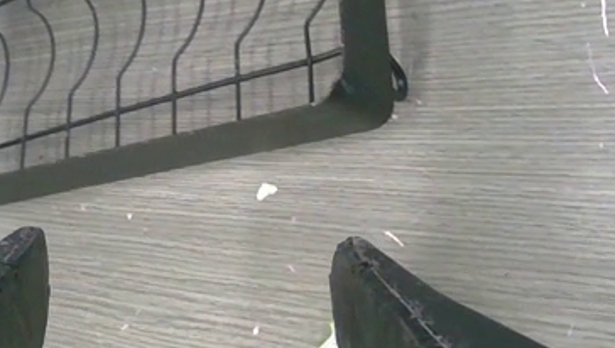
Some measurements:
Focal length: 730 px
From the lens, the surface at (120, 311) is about 14.5 in away.
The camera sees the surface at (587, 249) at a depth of 10.7 in.
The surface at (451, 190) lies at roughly 11.7 in from the camera.
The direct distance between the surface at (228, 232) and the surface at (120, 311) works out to 3.0 in.
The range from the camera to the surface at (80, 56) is 15.9 in.
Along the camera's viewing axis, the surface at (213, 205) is 13.7 in out.
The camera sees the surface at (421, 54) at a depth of 12.2 in.
